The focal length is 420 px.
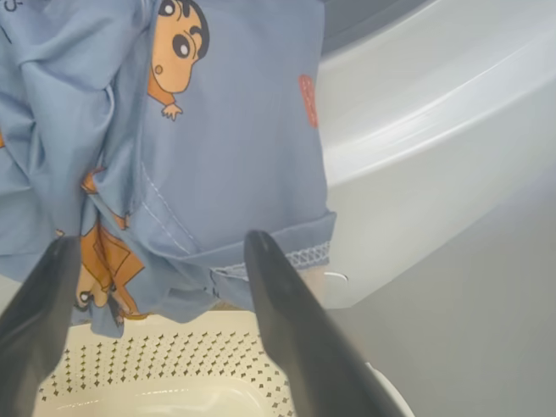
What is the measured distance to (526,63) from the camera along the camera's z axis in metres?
0.229

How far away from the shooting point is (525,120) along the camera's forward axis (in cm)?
26.3

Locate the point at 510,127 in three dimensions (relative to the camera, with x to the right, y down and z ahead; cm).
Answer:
(12.8, -4.6, 26.5)

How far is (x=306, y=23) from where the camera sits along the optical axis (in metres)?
0.167

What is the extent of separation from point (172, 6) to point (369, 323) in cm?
45.6

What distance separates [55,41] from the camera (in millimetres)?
119

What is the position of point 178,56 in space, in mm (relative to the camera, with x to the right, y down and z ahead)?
(-34, -53, 139)

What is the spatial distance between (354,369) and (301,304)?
0.049 feet

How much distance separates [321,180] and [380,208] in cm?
15.4

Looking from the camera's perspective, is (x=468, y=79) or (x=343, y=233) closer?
(x=468, y=79)

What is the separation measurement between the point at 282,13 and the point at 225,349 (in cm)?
30.0

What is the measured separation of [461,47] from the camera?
0.220 m

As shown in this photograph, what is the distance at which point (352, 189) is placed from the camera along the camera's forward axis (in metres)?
0.274

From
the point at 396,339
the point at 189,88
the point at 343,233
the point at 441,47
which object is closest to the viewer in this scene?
the point at 189,88

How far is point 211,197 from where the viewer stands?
0.473 ft

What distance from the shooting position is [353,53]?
204mm

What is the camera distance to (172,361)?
1.221 ft

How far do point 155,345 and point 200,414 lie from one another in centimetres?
9.8

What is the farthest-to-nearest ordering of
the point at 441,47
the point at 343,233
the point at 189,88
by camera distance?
the point at 343,233
the point at 441,47
the point at 189,88

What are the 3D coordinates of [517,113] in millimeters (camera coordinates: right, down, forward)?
(126, -52, 254)

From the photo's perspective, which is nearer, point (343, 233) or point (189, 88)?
point (189, 88)

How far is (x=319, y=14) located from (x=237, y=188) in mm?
82
